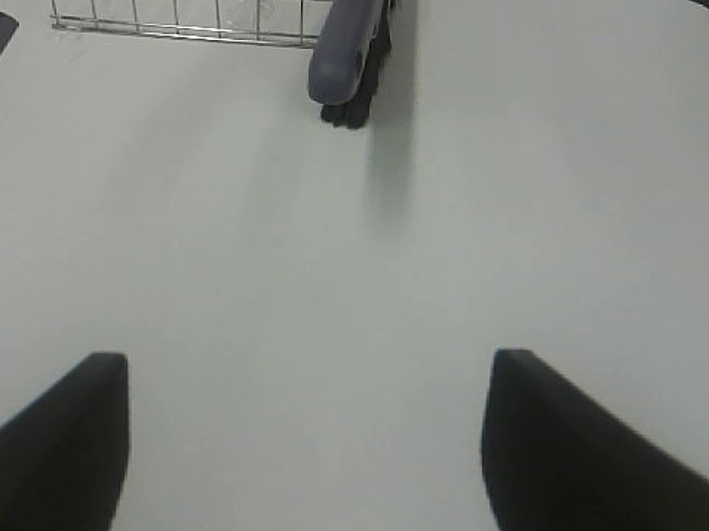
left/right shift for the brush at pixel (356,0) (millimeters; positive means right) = +42
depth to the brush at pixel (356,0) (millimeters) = 488
